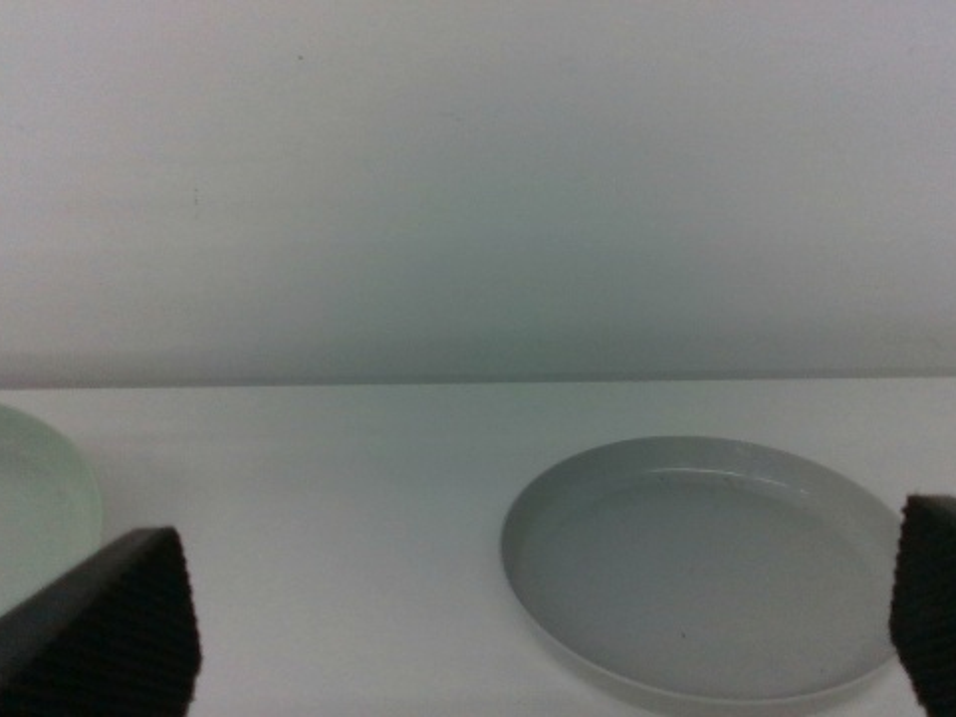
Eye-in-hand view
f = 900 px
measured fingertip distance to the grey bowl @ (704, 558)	34.3 centimeters
